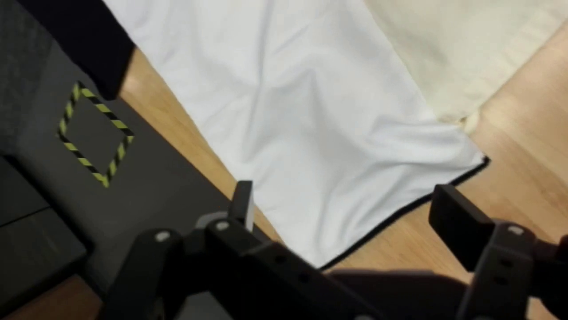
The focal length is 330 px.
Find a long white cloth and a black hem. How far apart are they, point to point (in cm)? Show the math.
Long white cloth: pixel (301, 111), depth ≈ 43.5 cm
Black hem: pixel (395, 215), depth ≈ 41.9 cm
Offset across the image ≈ 18.0 cm
Depth offset = 43.5 - 41.9 = 1.6 cm
Distance = sqrt(offset across the image^2 + depth offset^2) = sqrt(18.0^2 + 1.6^2) = 18.1 cm
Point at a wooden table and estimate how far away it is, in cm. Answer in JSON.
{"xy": [532, 116], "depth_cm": 34.4}
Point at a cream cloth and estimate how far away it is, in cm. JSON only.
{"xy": [461, 53], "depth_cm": 34.4}
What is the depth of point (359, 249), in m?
0.461
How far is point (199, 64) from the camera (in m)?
0.475
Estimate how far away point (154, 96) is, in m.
0.523
